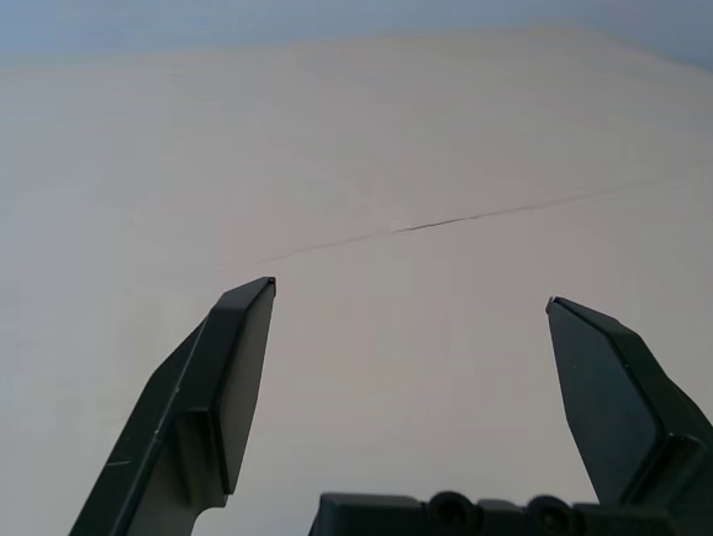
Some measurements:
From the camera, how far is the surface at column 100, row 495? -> 0.064 m.
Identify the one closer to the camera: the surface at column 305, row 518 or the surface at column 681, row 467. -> The surface at column 681, row 467.
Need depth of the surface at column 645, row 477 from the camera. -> 0.080 m.
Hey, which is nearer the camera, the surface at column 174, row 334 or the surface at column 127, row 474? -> The surface at column 127, row 474.
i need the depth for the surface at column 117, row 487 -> 0.065 m.
